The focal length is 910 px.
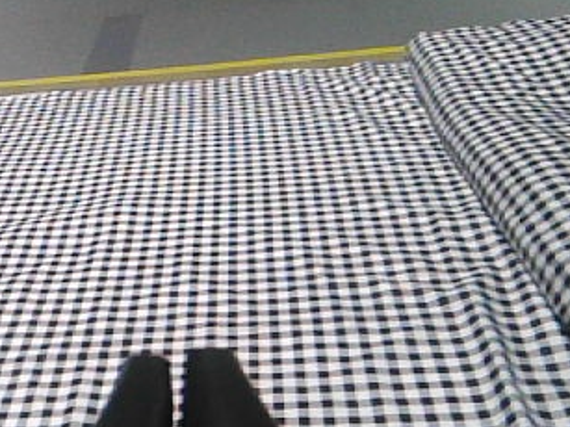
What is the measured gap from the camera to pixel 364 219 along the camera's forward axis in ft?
3.526

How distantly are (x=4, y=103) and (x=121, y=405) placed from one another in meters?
1.496

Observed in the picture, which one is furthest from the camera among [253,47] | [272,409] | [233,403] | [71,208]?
[253,47]

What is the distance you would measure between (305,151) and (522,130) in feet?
0.931

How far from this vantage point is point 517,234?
0.971 metres

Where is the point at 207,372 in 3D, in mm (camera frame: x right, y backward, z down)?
(-9, -109, 19)

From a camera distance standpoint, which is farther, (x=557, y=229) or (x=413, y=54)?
(x=413, y=54)

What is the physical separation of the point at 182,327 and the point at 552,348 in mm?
338

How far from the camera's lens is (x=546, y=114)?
3.809 feet

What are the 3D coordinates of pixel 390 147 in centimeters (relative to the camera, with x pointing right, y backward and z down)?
(13.8, -123.7, -8.7)

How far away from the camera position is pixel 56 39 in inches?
135.65

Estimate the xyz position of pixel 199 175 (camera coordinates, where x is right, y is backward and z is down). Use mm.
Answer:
(-113, -1209, -50)

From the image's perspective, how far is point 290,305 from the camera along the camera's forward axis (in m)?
0.933

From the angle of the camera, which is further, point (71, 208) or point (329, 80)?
point (329, 80)

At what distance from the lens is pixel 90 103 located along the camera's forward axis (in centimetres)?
147.5

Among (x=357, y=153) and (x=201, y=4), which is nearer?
(x=357, y=153)

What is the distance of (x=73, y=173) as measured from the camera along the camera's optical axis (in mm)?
1244

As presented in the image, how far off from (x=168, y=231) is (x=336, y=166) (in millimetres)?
250

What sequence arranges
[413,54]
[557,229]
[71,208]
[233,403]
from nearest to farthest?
[233,403], [557,229], [71,208], [413,54]

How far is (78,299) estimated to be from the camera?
0.967 meters

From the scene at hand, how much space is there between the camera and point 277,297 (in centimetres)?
94.8

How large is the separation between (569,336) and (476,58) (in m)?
0.584

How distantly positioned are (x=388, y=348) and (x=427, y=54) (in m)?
0.650
